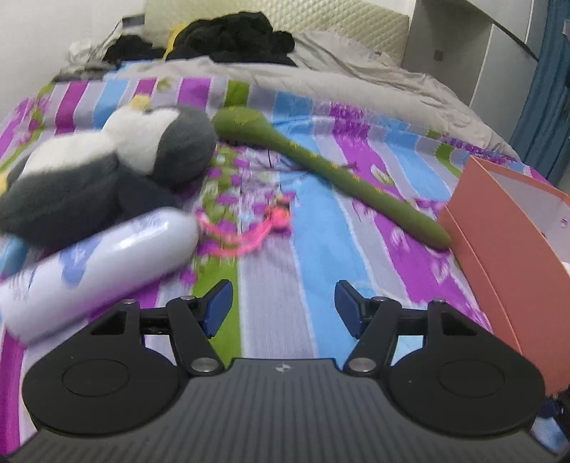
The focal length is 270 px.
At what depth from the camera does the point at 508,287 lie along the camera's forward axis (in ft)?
0.669

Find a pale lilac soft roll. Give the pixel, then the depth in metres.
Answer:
[100,264], 0.181 metres

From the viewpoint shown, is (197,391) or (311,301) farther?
(311,301)

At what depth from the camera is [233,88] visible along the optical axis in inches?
19.18

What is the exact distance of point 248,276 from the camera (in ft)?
0.814

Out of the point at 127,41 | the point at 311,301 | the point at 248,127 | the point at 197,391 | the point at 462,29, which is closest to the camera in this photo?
the point at 197,391

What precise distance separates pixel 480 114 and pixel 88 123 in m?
2.256

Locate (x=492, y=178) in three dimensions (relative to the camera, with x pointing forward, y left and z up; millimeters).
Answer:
(242, -245, 53)

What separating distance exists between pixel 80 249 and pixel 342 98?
0.546 meters

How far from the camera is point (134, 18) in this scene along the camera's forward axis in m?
1.204

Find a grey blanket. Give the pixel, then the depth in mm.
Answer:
(356, 71), 810 mm

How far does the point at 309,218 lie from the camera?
1.067 feet

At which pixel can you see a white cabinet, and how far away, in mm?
(473,46), 1226 mm

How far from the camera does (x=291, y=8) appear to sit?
1306 millimetres

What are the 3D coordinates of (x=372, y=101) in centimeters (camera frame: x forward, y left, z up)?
(53.9, -19.9, 27.8)

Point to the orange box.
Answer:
(517, 249)

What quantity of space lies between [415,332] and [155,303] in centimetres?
21.8

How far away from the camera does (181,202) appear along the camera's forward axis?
282 mm

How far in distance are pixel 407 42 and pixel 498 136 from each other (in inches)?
53.51

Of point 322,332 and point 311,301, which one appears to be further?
point 311,301

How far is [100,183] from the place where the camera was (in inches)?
8.75

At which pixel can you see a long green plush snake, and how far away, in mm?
[320,163], 382 mm

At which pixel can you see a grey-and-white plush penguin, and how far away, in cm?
(107, 167), 23.2 cm
